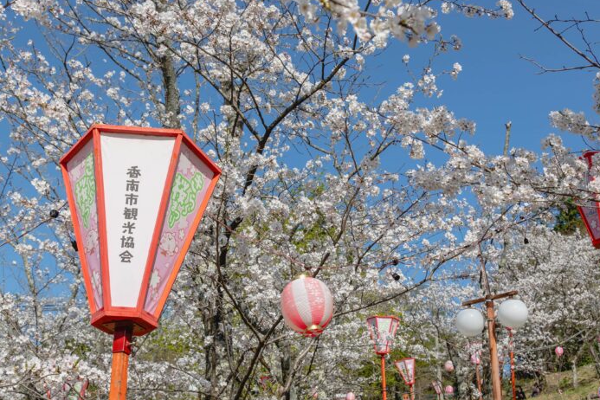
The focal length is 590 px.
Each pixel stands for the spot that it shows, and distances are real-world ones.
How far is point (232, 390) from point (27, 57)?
4.40 meters

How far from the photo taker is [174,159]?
344 cm

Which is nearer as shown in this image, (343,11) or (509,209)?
(343,11)

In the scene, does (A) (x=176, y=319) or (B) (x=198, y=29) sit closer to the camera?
(B) (x=198, y=29)

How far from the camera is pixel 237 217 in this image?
19.1 ft

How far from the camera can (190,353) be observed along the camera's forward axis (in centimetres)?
1016

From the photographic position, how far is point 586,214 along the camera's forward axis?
6.95m

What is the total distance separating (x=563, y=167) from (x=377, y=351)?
6387mm

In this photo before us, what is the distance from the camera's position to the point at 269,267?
272 inches

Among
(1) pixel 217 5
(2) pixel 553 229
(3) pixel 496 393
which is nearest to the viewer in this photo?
(1) pixel 217 5

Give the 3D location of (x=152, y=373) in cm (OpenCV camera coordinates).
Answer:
(-184, 217, 713)

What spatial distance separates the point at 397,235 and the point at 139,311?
17.0 feet

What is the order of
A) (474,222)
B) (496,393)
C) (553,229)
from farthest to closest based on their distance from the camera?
1. (553,229)
2. (474,222)
3. (496,393)

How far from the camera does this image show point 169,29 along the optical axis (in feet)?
19.0

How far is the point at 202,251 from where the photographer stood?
5.93 meters

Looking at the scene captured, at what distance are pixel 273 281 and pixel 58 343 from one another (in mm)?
3363

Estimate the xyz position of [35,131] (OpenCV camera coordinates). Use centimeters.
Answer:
(-292, -76, 636)

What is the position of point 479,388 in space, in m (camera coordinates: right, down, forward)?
(5.06, 5.34, 16.68)

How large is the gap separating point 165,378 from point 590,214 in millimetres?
5511

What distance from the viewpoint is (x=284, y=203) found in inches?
272

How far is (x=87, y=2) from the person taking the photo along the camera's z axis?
20.9 feet

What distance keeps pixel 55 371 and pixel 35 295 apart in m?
2.87

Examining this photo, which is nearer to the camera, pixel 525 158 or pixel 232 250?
pixel 525 158
